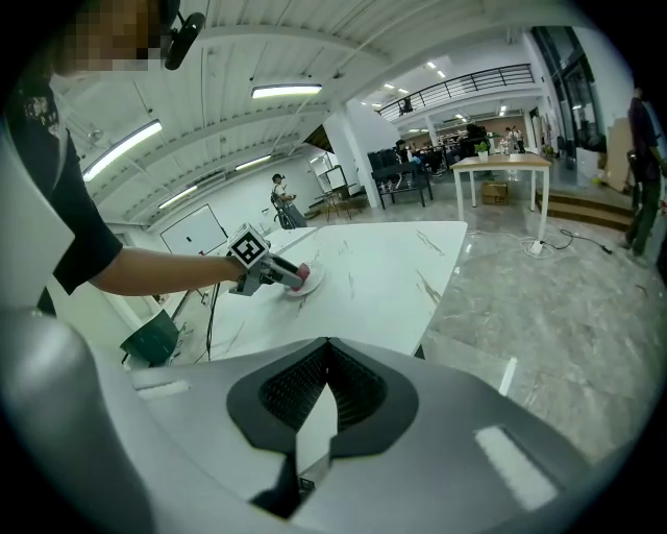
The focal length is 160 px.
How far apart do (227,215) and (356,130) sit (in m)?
4.413

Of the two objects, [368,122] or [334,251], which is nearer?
[334,251]

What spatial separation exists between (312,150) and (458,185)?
566.0 cm

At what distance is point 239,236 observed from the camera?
297 millimetres

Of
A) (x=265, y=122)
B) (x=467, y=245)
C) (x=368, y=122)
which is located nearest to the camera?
(x=467, y=245)

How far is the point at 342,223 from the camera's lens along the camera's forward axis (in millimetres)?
3682

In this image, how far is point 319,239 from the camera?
2.403ft

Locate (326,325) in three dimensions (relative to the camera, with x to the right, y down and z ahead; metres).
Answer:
(-0.009, 0.119, 0.276)

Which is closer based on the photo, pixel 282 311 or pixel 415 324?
pixel 415 324

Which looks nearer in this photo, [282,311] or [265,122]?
[282,311]

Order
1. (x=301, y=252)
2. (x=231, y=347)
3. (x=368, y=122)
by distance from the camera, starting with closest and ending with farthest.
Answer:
1. (x=231, y=347)
2. (x=301, y=252)
3. (x=368, y=122)

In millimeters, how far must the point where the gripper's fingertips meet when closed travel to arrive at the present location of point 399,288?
226

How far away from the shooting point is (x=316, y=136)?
4.594 meters

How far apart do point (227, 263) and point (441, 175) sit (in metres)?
4.565

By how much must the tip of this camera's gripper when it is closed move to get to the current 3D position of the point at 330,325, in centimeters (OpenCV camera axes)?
(0.6, 6.4, 16.7)

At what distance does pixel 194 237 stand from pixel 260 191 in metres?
2.851

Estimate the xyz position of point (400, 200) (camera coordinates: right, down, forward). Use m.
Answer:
(1.650, -1.446, 3.458)

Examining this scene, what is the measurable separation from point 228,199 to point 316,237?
505.6 cm

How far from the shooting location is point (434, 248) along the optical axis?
0.339 metres

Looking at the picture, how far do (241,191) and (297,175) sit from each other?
205.9 centimetres

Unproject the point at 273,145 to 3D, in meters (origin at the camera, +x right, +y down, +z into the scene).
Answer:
(-1.722, -3.435, 3.907)

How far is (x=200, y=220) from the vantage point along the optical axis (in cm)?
272.1

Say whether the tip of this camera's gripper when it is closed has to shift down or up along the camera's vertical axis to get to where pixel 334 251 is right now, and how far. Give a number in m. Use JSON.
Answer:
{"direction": "up", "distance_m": 0.086}

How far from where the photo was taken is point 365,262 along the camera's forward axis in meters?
0.414

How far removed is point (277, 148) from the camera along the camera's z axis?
14.546ft

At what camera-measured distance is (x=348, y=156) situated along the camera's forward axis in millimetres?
4013

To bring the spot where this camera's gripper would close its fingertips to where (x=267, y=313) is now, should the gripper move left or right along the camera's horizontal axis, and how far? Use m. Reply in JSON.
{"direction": "left", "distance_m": 0.157}
